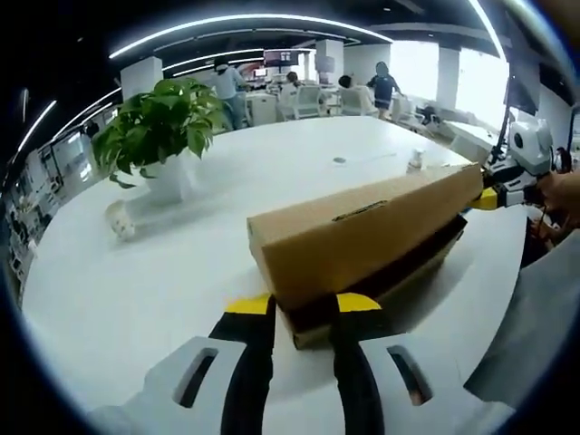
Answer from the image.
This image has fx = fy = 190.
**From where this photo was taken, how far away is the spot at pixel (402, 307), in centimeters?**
21 centimeters

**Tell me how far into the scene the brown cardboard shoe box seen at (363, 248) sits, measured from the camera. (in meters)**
0.10 meters

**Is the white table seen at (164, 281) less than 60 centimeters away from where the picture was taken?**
yes

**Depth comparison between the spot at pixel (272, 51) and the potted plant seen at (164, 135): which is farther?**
the spot at pixel (272, 51)

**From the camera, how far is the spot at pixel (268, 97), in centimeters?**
270 centimeters

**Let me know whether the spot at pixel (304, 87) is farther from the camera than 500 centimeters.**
no

